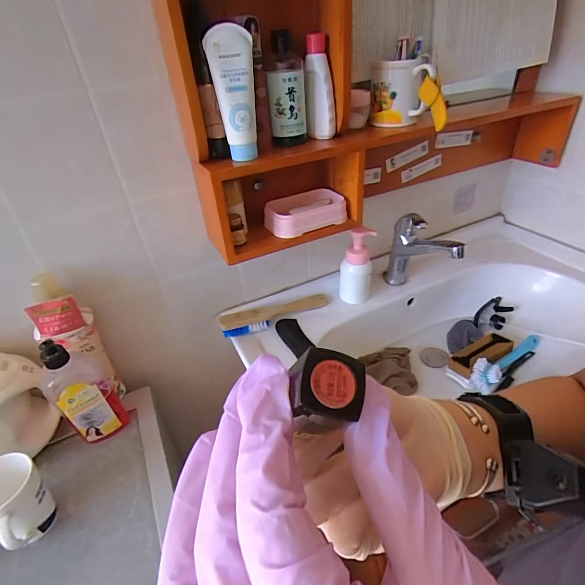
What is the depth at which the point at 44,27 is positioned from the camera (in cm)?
41.0

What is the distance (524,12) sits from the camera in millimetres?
701

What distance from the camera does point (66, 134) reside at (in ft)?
1.542

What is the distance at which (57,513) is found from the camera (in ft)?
1.662

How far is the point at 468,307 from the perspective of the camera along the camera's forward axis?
2.894 feet

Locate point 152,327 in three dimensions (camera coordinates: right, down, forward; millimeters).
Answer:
(-264, 66, 678)

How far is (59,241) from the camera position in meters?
0.531

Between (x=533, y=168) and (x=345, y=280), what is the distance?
1.809ft

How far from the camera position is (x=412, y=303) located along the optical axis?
82.0 cm

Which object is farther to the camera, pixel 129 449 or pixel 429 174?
pixel 429 174

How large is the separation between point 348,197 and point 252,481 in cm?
58.5

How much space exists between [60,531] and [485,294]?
93.4cm

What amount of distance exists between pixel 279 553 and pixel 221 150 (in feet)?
1.696

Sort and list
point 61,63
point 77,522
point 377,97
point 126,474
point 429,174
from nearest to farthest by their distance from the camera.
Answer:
1. point 61,63
2. point 77,522
3. point 126,474
4. point 377,97
5. point 429,174

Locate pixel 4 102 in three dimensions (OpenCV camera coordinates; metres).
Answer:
(-0.335, -0.221, 0.418)

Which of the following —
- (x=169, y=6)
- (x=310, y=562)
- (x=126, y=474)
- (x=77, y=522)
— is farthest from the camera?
(x=126, y=474)

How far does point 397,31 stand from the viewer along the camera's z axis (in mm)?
676

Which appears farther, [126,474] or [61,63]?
[126,474]

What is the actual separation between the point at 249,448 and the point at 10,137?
528 millimetres

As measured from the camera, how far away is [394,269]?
800 mm

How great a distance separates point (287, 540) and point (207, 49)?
19.79 inches

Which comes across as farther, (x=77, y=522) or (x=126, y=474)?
(x=126, y=474)

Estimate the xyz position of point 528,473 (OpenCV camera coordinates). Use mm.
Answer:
(135, 104, 206)
